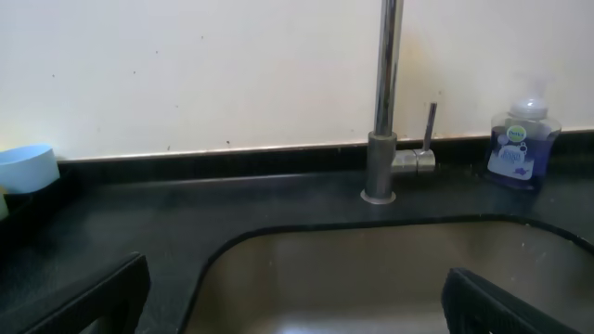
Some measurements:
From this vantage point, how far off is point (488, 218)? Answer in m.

~0.385 m

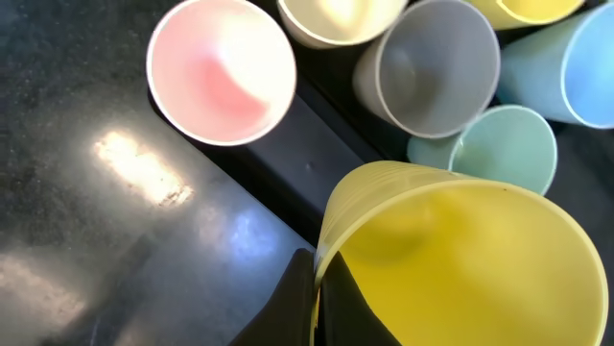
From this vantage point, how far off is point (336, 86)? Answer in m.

~0.256 m

